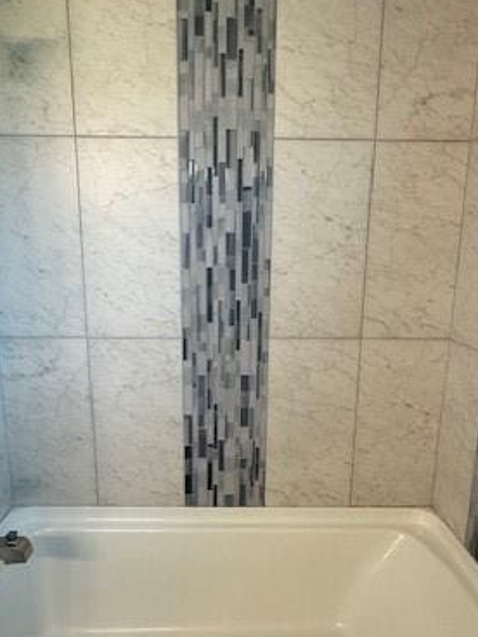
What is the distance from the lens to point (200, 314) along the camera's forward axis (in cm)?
129

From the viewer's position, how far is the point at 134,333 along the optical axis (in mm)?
1297

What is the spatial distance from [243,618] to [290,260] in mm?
1104

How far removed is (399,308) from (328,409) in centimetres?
36

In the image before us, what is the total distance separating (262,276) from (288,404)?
15.3 inches

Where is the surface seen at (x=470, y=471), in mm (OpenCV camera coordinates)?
(612, 410, 1196)

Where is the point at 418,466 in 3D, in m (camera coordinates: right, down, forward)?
(0.55, 0.46, 1.39)

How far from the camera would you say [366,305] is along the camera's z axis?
1311mm

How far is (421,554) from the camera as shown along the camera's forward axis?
4.13 ft

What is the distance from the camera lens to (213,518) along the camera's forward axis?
1.37 meters

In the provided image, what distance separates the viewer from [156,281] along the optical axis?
1279 millimetres

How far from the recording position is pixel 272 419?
4.43ft

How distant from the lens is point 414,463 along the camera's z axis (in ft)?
4.54

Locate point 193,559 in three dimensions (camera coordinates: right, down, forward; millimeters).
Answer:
(-140, 735, 1339)

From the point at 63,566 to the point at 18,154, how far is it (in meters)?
1.18

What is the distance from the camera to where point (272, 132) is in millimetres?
1236

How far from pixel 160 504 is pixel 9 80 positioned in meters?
1.26

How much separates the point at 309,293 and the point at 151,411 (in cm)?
58
